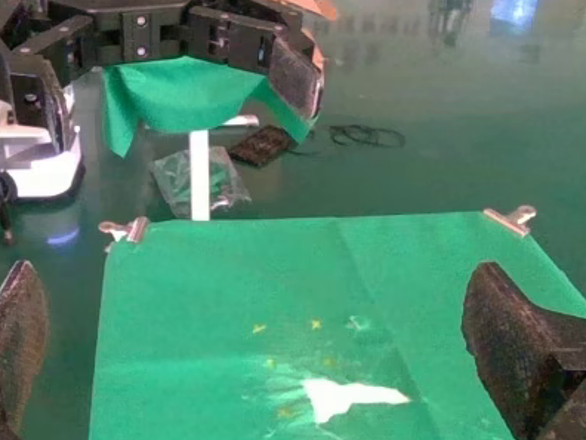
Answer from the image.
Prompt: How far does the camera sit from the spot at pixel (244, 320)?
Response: I'd estimate 0.72 meters.

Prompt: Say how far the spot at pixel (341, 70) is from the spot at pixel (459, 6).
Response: My estimate is 1.35 meters.

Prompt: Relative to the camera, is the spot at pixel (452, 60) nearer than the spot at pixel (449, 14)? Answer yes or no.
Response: Yes

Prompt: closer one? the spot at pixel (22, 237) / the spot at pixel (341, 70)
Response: I'd say the spot at pixel (22, 237).

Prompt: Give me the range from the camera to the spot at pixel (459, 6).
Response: Roughly 4.09 meters from the viewpoint.

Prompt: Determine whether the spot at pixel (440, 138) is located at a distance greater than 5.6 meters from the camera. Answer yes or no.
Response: No

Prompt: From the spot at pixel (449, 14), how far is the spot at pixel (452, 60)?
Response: Approximately 0.75 meters.

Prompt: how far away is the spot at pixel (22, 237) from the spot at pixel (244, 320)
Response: Best guess: 1.34 meters.

